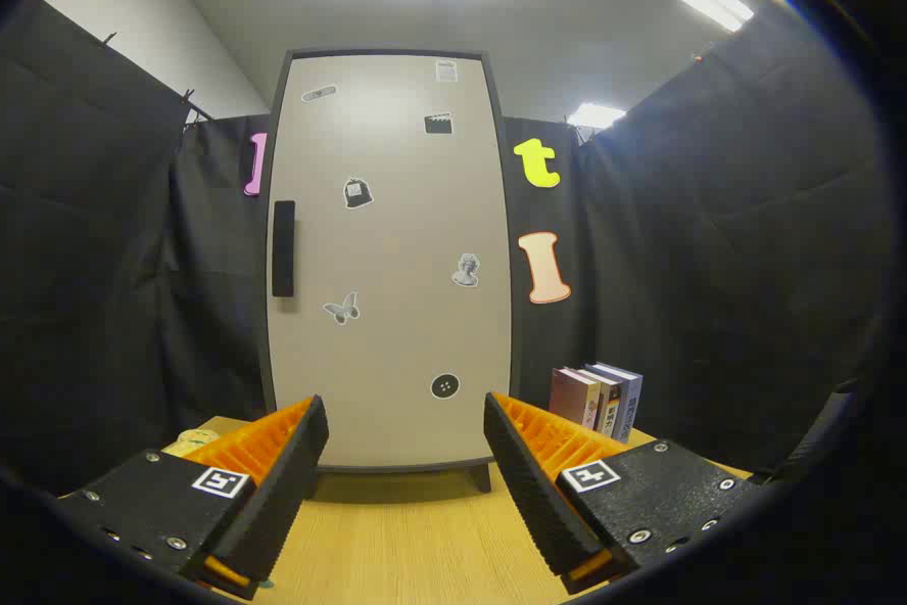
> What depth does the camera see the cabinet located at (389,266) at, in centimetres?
44.5 cm
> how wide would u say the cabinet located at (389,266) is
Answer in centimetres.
33.0 cm
